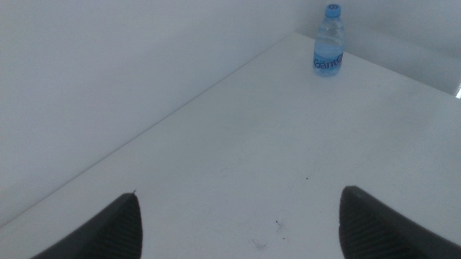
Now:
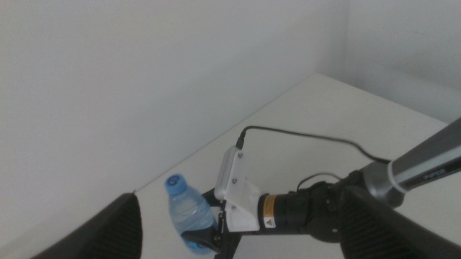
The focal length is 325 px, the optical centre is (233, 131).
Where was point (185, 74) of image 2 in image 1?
[157, 29]
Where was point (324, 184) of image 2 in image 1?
moved
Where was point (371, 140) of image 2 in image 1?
[346, 99]
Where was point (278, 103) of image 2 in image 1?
[255, 62]
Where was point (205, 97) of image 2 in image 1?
[179, 55]
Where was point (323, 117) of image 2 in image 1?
[300, 77]
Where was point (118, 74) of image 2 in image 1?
[83, 27]
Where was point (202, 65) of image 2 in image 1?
[174, 20]
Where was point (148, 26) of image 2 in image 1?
out of view
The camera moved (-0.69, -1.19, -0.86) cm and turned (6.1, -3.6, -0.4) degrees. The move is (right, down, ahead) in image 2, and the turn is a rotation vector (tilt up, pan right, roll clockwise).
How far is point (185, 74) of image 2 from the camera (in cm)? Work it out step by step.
Same point in image 1: (157, 29)
Lens distortion: small
Corrected for the turn = (157, 29) rotated by (-6.1, 3.6, 0.4) degrees = (181, 66)
Parallax in y = 66 − 74 = -8 px, too small to triangulate
Depth ≈ 64.2 cm
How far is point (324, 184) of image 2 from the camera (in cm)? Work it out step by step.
Same point in image 1: it moved, so can't triangulate
Depth ≈ 42.9 cm
